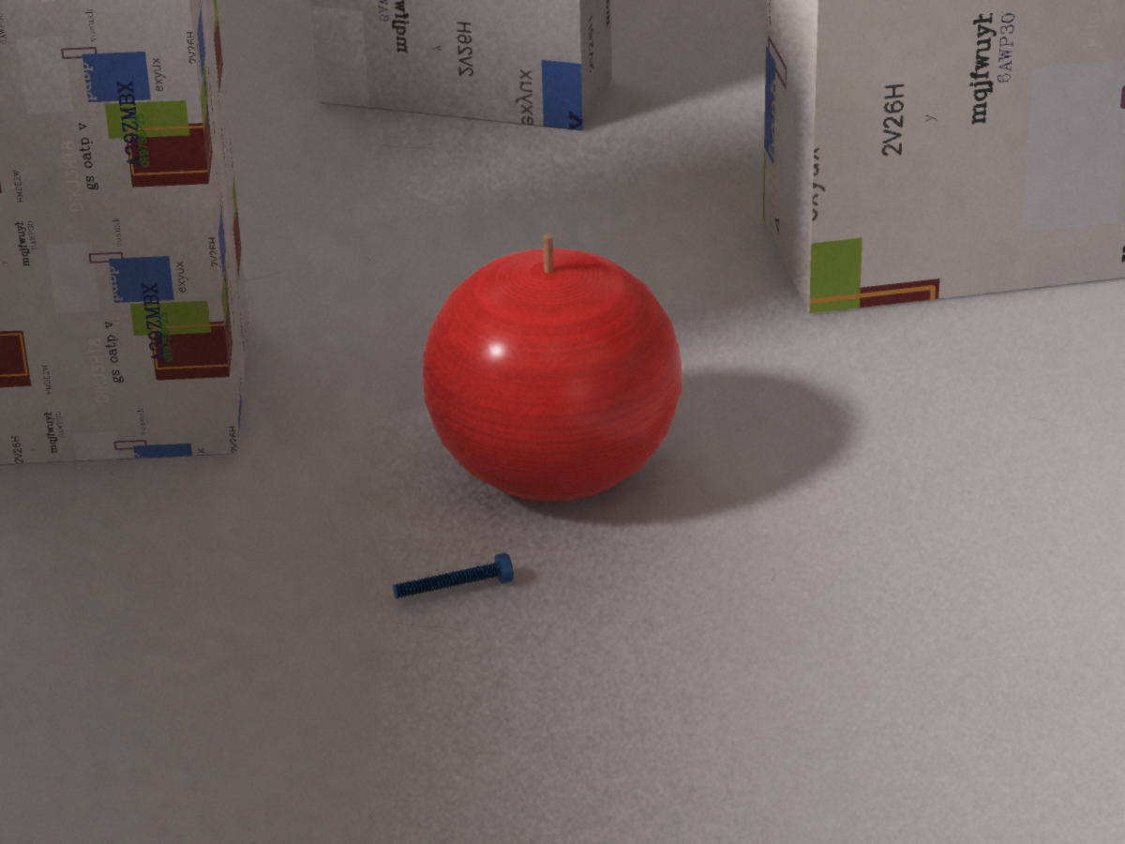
i need the depth for the bolt at (458, 578)
The photo places the bolt at (458, 578) at a depth of 0.713 metres.
Range to the point at (398, 534)?
The point at (398, 534) sits 0.737 metres from the camera.
Which one is more distant from the lens: the point at (755, 770) or the point at (923, 393)?
In this photo, of the point at (755, 770) and the point at (923, 393), the more distant one is the point at (923, 393).
How far away from the viewer does the point at (248, 269) sit?
The range from the camera to the point at (248, 269) is 0.855 metres.
For this image, determine the depth of the point at (421, 610).
The camera's distance to the point at (421, 610) comes out to 0.710 metres.
What distance separates the point at (622, 456) from the camera?
The distance between the lens and the point at (622, 456) is 0.723 metres.
How far is the point at (440, 510) from where the picture was taken?
The distance between the lens and the point at (440, 510) is 0.746 metres.
